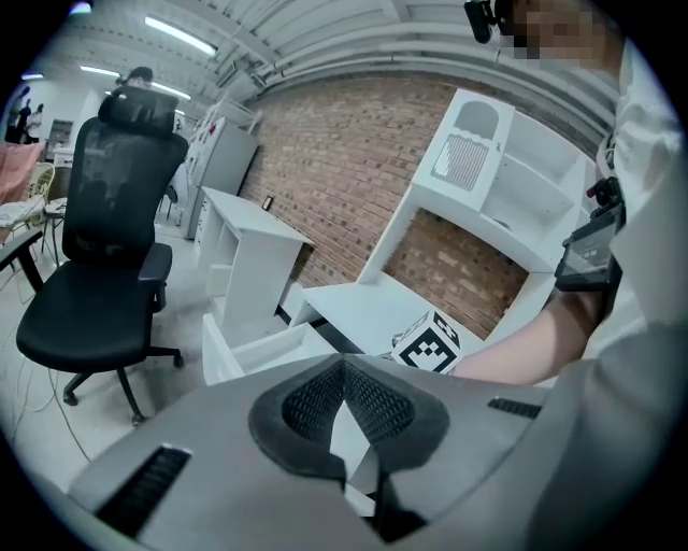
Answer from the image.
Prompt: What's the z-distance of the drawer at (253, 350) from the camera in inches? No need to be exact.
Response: 14in

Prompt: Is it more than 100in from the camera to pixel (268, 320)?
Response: no

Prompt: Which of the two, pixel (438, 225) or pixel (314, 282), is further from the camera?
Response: pixel (314, 282)

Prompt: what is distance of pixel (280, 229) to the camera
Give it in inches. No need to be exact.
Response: 43in

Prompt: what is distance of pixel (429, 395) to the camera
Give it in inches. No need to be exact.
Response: 2in

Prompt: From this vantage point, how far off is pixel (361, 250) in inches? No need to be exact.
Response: 42in

